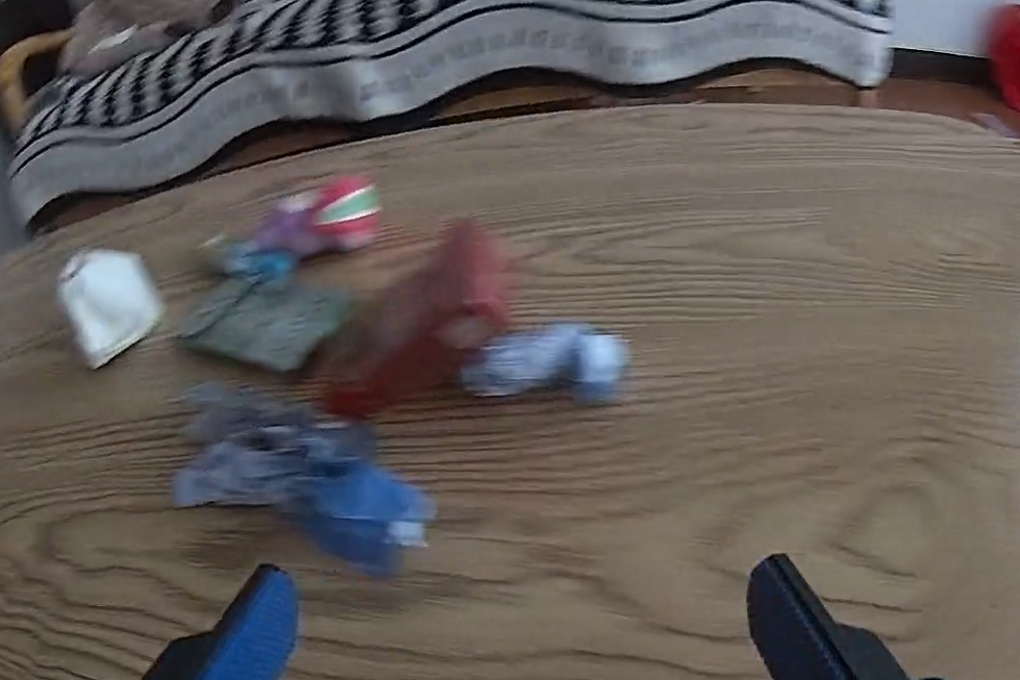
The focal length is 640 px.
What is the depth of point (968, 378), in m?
0.25
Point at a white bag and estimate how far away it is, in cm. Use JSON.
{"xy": [106, 309], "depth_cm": 33.3}
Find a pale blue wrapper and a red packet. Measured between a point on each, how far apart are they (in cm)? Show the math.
Pale blue wrapper: at (549, 367), depth ≈ 25.5 cm
Red packet: at (429, 325), depth ≈ 23.2 cm
Offset across the image ≈ 4.7 cm
Depth offset = 25.5 - 23.2 = 2.3 cm
Straight-line distance = √(offset across the image² + depth offset²) = √(4.7² + 2.3²) = 5.2 cm
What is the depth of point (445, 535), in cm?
23.5
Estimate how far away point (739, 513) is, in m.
0.22
